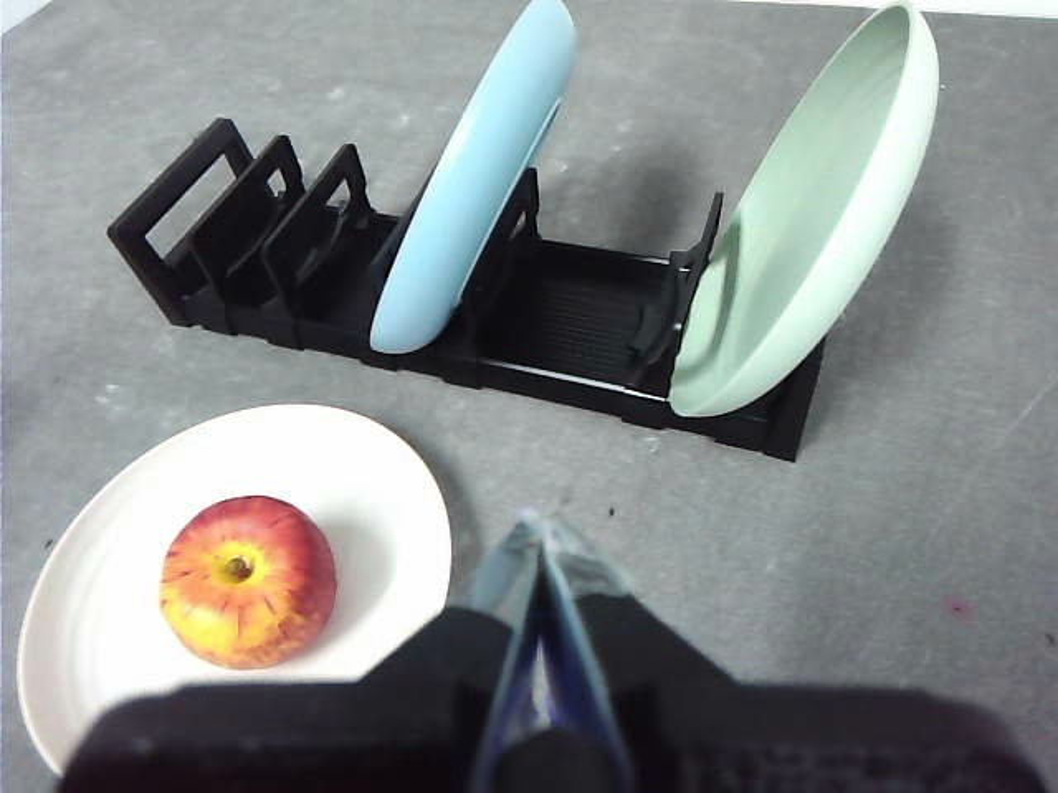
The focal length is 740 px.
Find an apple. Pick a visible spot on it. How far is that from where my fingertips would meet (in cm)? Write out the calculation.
Where the fingertips would meet: pixel (541, 538), depth ≈ 13.4 cm
Apple: pixel (248, 574), depth ≈ 31.1 cm
Ahead = object depth - fingertip depth = 31.1 - 13.4 = 17.7 cm
Right of the fingertips ≈ -12.2 cm
Down from the fingertips ≈ 4.9 cm
Total distance = √(ahead² + right² + down²) = √(17.7² + (-12.2)² + 4.9²) = 22.0 cm
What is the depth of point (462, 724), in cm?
6.1
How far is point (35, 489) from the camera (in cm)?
42.1
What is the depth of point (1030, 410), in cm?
38.5
